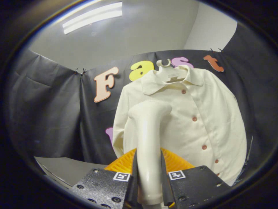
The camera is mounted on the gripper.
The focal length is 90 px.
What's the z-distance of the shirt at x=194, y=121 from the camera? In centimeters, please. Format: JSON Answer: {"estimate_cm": 22.3}
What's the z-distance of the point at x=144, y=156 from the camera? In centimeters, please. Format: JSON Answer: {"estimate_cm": 10.1}
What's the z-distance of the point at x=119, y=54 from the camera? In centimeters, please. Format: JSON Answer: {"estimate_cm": 184.8}
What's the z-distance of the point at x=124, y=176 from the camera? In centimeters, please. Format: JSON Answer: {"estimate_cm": 5.9}
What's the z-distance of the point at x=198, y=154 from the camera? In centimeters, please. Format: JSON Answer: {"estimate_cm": 17.7}
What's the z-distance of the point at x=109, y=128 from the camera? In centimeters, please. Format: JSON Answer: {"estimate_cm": 62.7}
